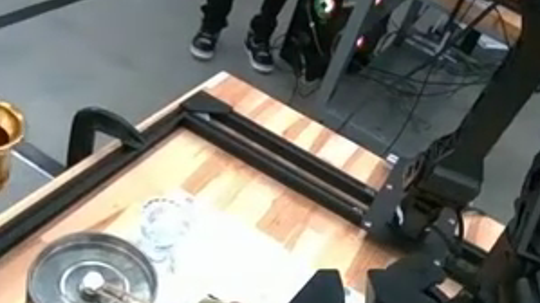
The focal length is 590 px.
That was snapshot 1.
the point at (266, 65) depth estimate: 2.94 meters.
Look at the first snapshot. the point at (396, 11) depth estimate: 3.07 meters.
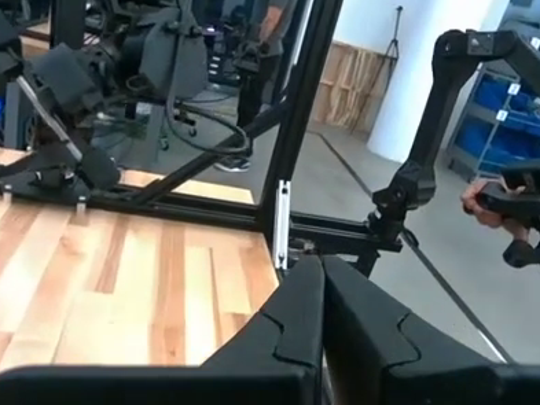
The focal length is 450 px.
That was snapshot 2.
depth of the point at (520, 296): 2.74 meters.
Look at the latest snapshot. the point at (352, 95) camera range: 4.62 meters.
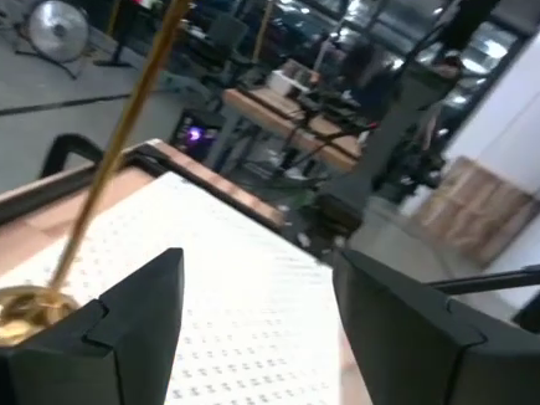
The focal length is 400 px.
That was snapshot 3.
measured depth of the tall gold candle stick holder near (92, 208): 0.16 meters.
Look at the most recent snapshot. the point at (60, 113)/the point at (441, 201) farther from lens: The point at (441, 201).
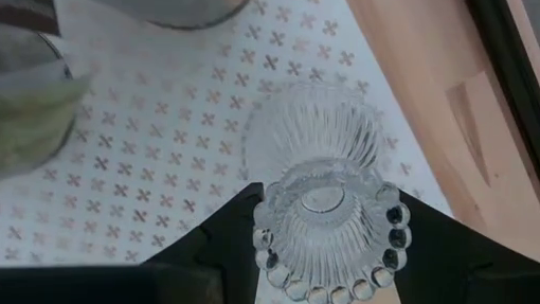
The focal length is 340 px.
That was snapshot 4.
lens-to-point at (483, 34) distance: 0.28 meters.
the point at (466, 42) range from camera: 0.28 meters.
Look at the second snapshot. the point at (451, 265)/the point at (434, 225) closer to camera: The point at (451, 265).
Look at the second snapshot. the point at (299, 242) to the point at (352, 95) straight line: 4.02 meters.
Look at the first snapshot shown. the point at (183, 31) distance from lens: 2.99 meters.
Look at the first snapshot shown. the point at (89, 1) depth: 2.94 meters.
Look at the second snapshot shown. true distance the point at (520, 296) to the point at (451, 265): 0.44 meters.
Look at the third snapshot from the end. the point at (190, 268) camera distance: 0.68 meters.
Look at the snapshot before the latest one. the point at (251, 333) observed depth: 0.29 meters.
